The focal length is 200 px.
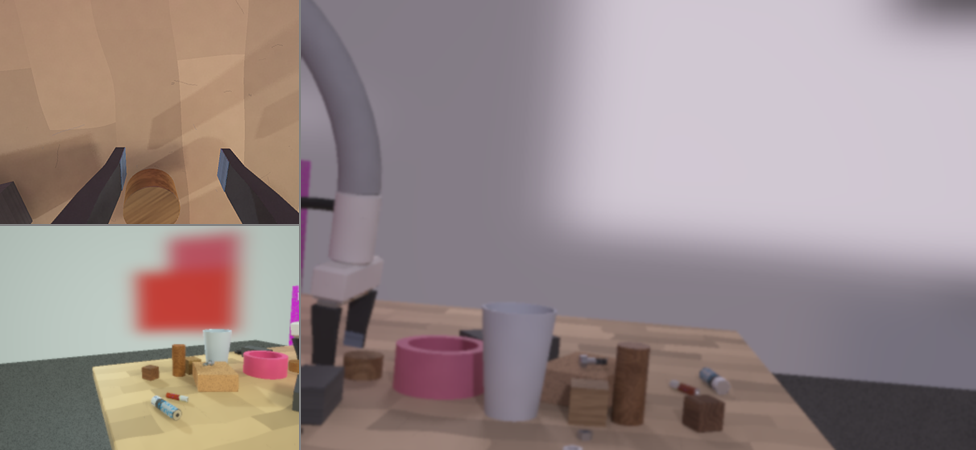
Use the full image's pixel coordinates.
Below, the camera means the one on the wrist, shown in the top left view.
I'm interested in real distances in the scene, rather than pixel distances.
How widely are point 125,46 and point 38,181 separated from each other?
12.7cm

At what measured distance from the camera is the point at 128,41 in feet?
0.458

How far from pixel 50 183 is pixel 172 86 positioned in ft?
0.412

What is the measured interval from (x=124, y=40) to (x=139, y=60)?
1.7 cm

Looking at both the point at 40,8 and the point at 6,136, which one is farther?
the point at 6,136

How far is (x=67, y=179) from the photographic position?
164mm

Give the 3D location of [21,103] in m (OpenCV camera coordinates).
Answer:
(-0.092, -0.006, 0.148)

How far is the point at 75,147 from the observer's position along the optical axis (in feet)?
0.516

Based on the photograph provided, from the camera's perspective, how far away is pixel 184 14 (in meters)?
0.136

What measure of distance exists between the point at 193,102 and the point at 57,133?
10.7 centimetres

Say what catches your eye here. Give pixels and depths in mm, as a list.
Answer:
- cylinder [150, 198]: 142 mm

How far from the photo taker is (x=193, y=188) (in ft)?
0.559

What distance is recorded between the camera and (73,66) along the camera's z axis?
0.143 m

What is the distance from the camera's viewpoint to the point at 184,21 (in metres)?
0.137

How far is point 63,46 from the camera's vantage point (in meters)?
0.139

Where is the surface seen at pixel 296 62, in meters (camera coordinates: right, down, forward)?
(0.116, -0.039, 0.146)
